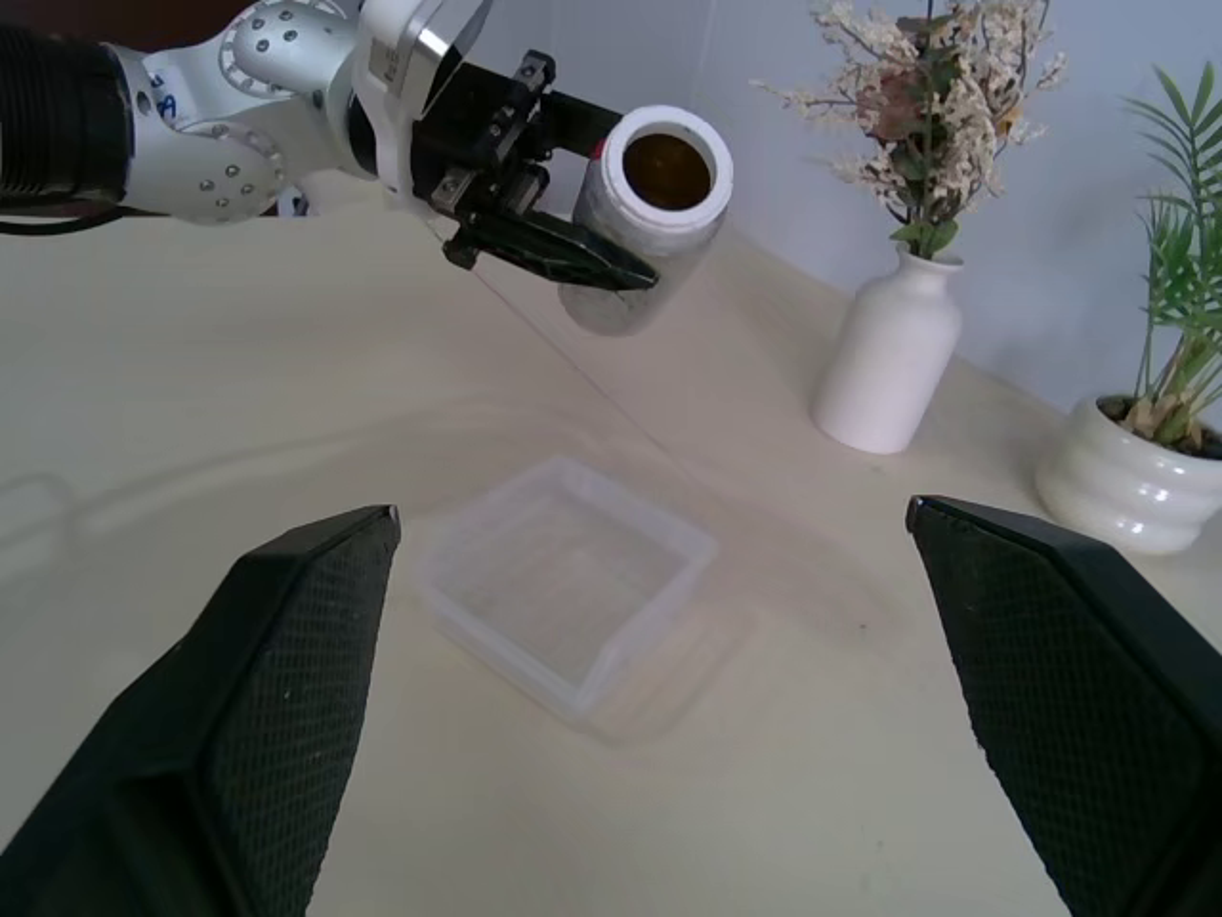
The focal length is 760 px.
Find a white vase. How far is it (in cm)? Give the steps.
Position in the image: (883, 360)
Endpoints: (850, 446), (931, 263)
Span in pixels = sqrt((931 - 850)^2 + (446 - 263)^2) = 200 px
Real span: about 14.0 cm
Depth = focal length * real span / span in pixels = 760 * 14.0 / 200 = 53.2 cm
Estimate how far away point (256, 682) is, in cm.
6.2
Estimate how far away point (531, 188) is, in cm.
31.4
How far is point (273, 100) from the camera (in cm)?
29.2
